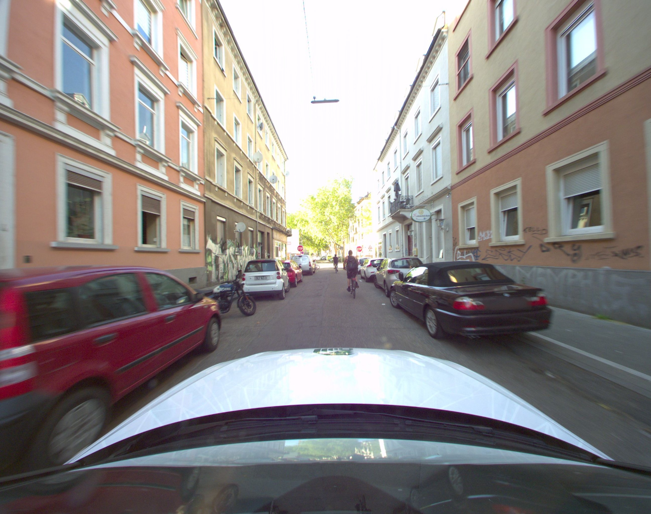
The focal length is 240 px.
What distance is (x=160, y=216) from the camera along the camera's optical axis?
890 centimetres

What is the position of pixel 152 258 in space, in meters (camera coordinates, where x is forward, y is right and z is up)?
(8.33, -6.09, -0.08)

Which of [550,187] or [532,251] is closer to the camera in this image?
[550,187]

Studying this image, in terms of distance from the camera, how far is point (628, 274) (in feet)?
15.1

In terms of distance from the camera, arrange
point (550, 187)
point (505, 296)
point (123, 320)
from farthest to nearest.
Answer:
point (550, 187), point (505, 296), point (123, 320)

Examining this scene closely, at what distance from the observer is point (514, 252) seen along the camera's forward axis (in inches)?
301

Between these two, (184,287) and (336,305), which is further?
(336,305)

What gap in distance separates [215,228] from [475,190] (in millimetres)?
12346

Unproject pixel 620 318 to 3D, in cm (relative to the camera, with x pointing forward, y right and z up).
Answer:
(473, 564, -120)

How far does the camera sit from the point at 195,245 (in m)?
11.0

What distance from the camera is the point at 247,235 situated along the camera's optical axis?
1774 cm

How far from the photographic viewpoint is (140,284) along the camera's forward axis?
2.67 metres

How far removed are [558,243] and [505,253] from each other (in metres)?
1.87

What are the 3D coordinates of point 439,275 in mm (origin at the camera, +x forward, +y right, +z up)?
(4704, 2110, -386)

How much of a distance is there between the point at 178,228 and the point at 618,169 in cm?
1286

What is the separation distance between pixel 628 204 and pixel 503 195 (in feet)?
12.6

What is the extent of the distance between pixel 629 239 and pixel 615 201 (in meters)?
0.81

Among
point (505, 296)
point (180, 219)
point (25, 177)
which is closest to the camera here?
point (505, 296)

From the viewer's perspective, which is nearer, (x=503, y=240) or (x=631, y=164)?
(x=631, y=164)

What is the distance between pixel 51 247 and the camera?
5359 millimetres

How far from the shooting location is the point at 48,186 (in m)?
5.28

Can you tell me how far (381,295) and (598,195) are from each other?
633 cm

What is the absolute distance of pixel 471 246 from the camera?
9.88 meters
